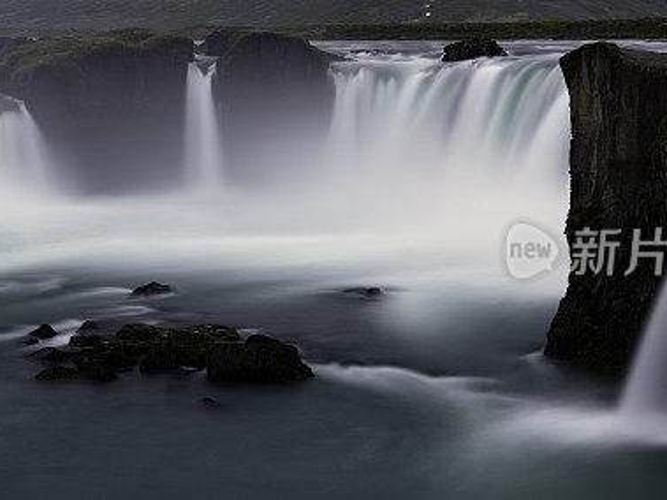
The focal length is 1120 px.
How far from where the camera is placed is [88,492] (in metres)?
16.1

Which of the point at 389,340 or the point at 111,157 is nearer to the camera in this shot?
the point at 389,340

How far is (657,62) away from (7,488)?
13306 mm

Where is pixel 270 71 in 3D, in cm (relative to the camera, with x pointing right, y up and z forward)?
(-300, 846, 5329)

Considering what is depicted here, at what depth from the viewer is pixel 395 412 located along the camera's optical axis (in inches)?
778

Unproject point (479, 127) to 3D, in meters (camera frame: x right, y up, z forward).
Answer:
(5.61, 4.76, 44.81)

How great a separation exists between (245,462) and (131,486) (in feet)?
6.17

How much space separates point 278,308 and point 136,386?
24.3ft

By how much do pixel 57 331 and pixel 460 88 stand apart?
87.3ft

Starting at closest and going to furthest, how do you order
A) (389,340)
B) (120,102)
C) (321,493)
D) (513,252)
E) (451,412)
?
1. (321,493)
2. (451,412)
3. (389,340)
4. (513,252)
5. (120,102)

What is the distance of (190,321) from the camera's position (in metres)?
25.8

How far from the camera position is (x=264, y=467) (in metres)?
17.1

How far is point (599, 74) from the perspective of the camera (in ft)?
70.0

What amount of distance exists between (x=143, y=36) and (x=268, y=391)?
36476 mm

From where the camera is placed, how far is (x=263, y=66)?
174 ft

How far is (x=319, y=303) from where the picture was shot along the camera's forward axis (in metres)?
27.8

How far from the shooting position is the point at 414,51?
260 ft

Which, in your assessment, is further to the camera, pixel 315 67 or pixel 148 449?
pixel 315 67

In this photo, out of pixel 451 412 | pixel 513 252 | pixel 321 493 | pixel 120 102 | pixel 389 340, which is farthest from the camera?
pixel 120 102

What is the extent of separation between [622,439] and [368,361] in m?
5.84

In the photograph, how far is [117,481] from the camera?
54.1 feet

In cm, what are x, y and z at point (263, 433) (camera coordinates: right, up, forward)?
(-115, -300, 1834)

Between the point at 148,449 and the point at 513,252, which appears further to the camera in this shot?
the point at 513,252
